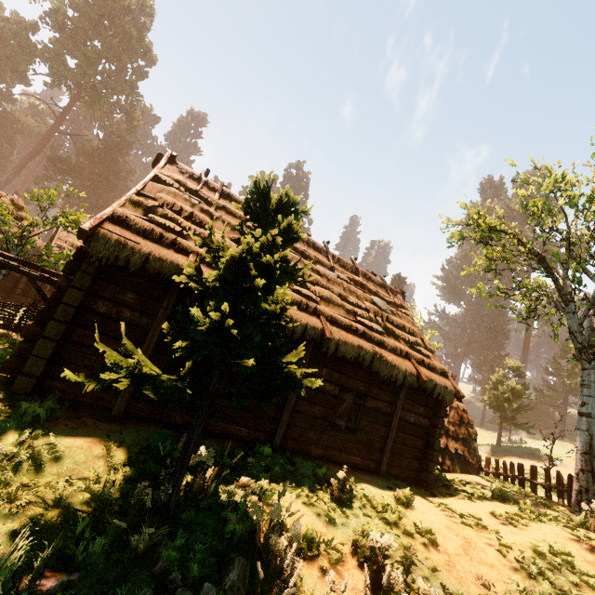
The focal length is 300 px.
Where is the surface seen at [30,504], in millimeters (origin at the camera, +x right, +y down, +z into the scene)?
(-3629, 2808, 4039)

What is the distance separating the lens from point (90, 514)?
418 cm

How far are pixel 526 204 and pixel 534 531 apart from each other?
11922 mm

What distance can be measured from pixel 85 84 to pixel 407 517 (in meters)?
60.2

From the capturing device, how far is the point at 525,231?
217ft

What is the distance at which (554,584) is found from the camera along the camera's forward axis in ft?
19.1

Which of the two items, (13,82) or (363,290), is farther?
(13,82)

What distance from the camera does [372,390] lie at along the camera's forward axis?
970cm

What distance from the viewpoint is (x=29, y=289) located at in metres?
20.3

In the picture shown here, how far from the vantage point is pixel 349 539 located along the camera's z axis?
5.84 metres

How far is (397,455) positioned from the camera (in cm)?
1005

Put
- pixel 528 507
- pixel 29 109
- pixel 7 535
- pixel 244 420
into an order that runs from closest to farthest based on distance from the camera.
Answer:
pixel 7 535, pixel 244 420, pixel 528 507, pixel 29 109

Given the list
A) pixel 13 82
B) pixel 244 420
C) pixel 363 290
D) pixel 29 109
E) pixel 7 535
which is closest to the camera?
pixel 7 535

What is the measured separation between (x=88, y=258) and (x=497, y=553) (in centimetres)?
1091

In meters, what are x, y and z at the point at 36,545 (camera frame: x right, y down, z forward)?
(-3.20, 3.04, 3.65)

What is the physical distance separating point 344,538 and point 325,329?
4.64m

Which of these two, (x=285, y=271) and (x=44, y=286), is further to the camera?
(x=44, y=286)

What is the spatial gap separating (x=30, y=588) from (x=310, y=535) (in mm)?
4144

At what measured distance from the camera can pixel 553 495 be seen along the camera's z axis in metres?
20.2

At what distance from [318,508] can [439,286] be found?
8167 centimetres

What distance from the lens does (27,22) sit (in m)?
47.8

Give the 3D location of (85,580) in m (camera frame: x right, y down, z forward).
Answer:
(-2.59, 3.46, 3.64)

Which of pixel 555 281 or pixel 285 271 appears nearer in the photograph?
pixel 285 271
